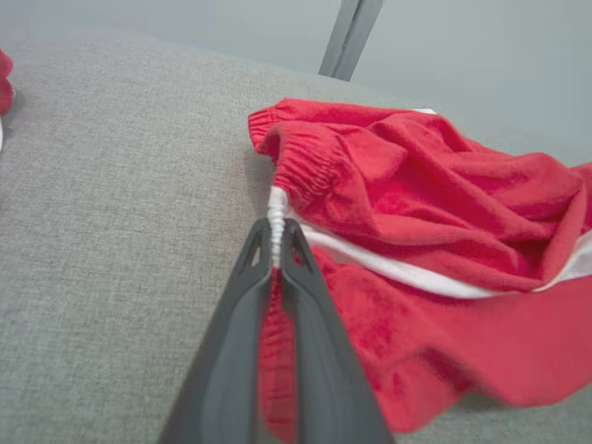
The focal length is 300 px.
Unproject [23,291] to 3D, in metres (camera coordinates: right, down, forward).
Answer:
(-0.112, 0.029, 0.112)

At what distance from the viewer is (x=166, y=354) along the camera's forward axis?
0.117 meters

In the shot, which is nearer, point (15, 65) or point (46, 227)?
point (46, 227)

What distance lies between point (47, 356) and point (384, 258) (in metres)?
0.140

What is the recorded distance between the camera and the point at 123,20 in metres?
0.517

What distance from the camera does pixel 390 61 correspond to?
649mm

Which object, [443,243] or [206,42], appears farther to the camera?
[206,42]

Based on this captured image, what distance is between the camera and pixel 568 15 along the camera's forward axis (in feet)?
2.006

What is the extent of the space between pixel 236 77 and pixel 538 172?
246 mm

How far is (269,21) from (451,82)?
42.7 cm

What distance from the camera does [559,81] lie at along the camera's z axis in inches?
28.31

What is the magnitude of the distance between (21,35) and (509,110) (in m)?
0.941

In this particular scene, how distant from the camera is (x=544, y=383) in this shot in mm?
143

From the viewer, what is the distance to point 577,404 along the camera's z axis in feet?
0.533

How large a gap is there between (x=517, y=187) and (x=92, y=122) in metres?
0.265

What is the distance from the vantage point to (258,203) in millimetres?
178

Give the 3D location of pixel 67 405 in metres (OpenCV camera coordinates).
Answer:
(-0.080, 0.065, 0.098)

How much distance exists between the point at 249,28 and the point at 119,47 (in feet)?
1.220

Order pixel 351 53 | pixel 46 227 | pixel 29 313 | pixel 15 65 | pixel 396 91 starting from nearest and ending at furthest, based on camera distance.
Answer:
pixel 29 313
pixel 46 227
pixel 15 65
pixel 351 53
pixel 396 91

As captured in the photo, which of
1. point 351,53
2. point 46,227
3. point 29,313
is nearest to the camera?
point 29,313

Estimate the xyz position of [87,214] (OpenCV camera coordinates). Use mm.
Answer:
(-104, -4, 141)

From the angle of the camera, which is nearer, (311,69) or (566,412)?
(566,412)

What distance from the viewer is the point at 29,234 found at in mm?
126
